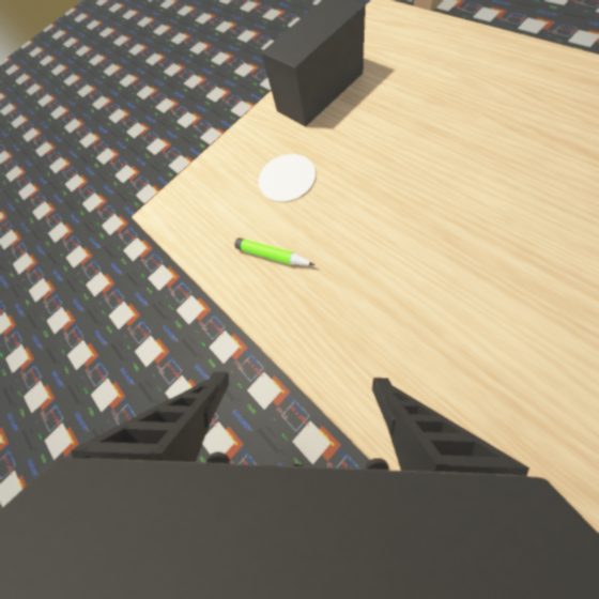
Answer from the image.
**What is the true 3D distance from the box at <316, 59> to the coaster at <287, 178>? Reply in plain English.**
Looks like 165 millimeters.

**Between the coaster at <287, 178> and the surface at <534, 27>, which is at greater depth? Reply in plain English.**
Probably the surface at <534, 27>.

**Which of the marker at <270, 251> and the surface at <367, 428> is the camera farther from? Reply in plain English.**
The marker at <270, 251> is further.

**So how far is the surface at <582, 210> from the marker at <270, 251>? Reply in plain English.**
It comes to 389 millimeters.

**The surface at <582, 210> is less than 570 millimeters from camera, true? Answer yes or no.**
yes

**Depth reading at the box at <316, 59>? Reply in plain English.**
Depth: 384 millimeters.

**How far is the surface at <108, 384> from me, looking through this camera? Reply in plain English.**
The camera is 1374 millimeters from the surface at <108, 384>.

